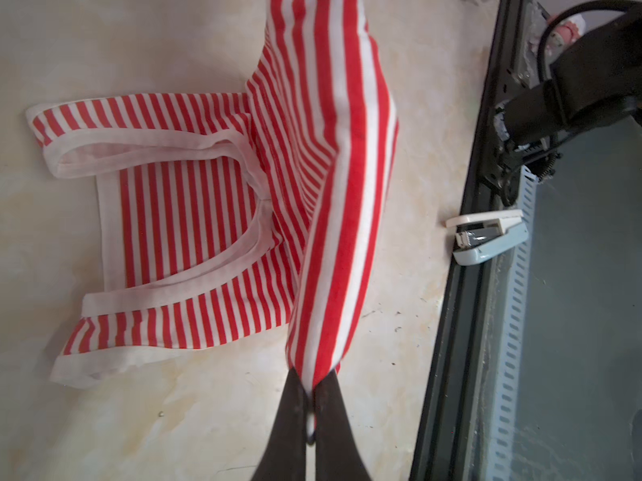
**Question:** nearer the camera? the surface at [82, 201] or the surface at [465, 308]
**Answer:** surface at [82, 201]

**Question:** Could you estimate how much farther the surface at [466, 172] is from the camera than the surface at [365, 221] (cm)? Digits only.
**Answer:** 28.4

**Question:** Tell me the distance between the surface at [136, 262] and the surface at [340, 293]. Give it in cm. Digits only.
**Answer:** 17.5

